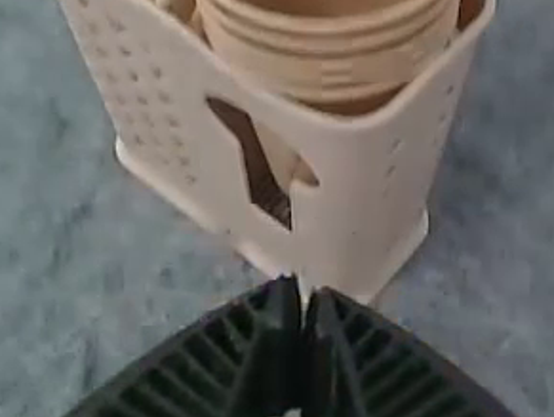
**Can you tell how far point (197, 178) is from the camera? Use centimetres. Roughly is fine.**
about 35 centimetres

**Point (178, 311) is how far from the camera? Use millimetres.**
about 371 millimetres

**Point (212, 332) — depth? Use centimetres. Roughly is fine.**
about 12 centimetres

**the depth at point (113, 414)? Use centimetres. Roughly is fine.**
about 10 centimetres

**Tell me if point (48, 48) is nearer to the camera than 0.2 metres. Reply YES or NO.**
NO

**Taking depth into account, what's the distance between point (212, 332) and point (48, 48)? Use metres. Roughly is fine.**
about 0.35 metres

